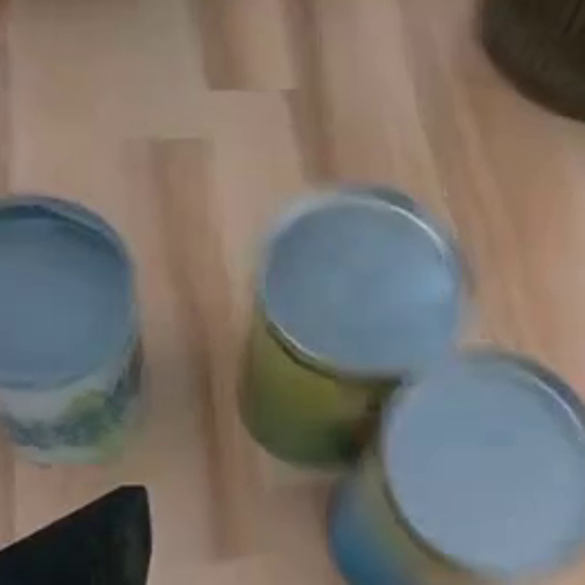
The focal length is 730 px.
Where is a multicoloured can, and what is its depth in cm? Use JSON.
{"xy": [360, 280], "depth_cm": 22.7}
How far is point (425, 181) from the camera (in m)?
0.367
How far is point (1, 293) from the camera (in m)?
0.221
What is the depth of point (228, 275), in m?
0.327
